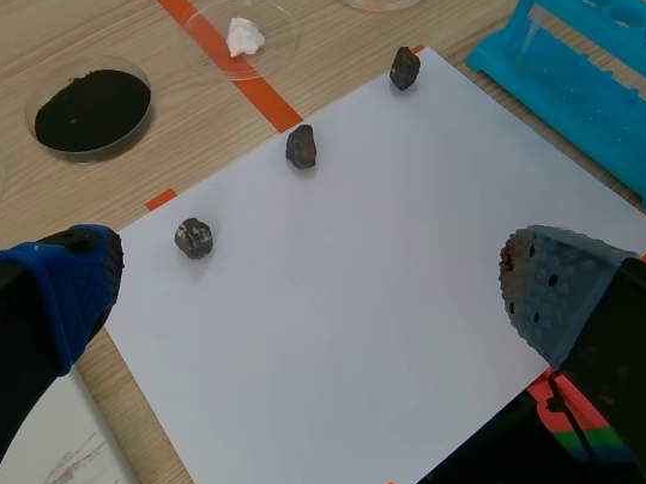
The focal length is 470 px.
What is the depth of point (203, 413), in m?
0.241
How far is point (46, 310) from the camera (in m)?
0.086
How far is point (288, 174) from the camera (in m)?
0.305
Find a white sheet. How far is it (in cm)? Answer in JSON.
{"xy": [386, 225], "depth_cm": 28.6}
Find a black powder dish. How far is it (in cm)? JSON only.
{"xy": [92, 110], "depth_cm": 33.2}
